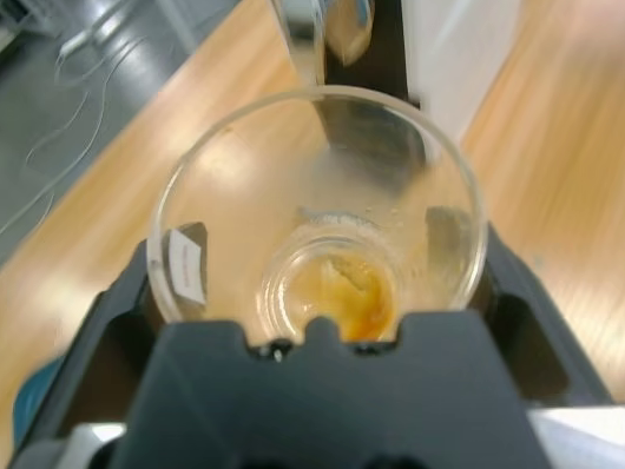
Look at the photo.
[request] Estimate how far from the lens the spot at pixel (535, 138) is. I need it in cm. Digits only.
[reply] 31.4
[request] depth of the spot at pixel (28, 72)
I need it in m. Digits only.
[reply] 2.452
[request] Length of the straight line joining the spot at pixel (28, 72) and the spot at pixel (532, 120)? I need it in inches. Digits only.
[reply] 126.2
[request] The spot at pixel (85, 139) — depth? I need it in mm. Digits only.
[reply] 1879
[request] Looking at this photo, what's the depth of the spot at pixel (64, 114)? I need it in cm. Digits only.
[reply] 205.4
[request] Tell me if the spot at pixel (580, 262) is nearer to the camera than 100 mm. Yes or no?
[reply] no
